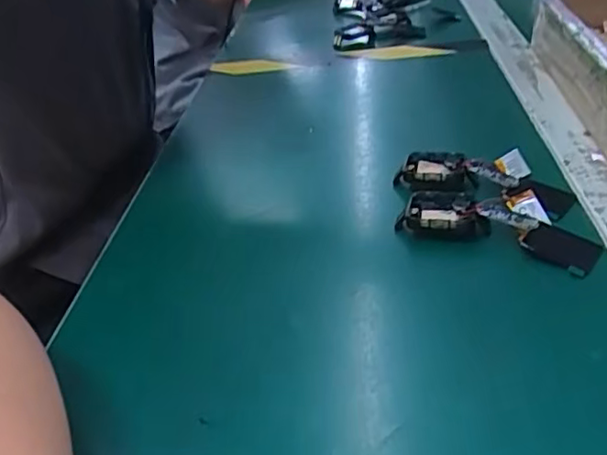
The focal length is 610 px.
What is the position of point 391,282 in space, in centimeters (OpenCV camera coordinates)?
(6.0, 3.8, 41.6)

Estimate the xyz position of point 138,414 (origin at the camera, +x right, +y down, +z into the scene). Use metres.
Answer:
(-0.131, 0.148, 0.487)

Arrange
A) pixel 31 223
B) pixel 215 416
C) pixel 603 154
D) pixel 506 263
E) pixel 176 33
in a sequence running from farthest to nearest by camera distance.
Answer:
pixel 176 33 > pixel 31 223 > pixel 215 416 > pixel 603 154 > pixel 506 263

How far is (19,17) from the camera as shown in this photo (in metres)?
0.441

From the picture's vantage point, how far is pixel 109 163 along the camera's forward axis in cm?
57.3

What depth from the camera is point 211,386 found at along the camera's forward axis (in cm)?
48.8

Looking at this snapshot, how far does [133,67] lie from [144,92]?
22 millimetres

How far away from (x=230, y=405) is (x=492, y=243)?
0.823 ft

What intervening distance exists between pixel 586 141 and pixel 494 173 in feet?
0.314

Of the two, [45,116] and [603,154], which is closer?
[603,154]

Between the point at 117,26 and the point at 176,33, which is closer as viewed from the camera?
the point at 117,26

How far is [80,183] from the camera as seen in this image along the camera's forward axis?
55.5 cm

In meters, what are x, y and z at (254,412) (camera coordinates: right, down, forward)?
(-0.038, 0.145, 0.478)

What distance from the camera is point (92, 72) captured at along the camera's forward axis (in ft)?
1.566

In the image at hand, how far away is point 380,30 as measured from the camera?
28.09 inches

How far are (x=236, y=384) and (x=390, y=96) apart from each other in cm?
42.5

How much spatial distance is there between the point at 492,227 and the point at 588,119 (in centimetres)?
16.3

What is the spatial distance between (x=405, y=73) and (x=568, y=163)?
31.2 cm

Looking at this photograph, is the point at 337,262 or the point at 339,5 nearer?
the point at 337,262

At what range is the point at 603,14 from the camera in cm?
58.0

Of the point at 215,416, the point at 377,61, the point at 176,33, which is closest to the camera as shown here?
the point at 215,416

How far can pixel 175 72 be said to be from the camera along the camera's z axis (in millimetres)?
1215

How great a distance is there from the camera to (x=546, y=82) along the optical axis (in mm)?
543
